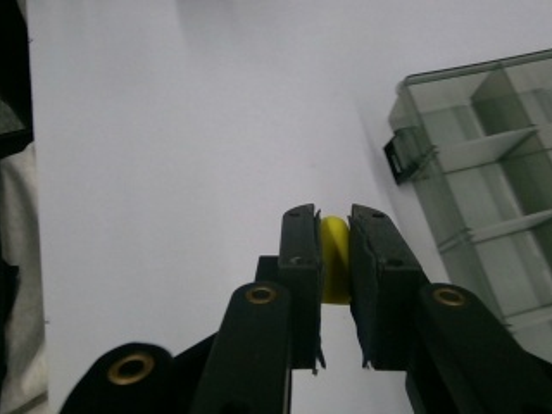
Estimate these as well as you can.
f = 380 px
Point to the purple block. I can't tell, because I don't see any purple block.
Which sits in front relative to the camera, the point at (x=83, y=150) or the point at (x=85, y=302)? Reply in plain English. I'd say the point at (x=85, y=302).
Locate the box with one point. (x=533, y=199)
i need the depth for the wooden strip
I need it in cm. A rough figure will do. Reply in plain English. I don't see the wooden strip anywhere in the frame.
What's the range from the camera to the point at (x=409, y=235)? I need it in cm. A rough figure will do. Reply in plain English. It's 23 centimeters away.
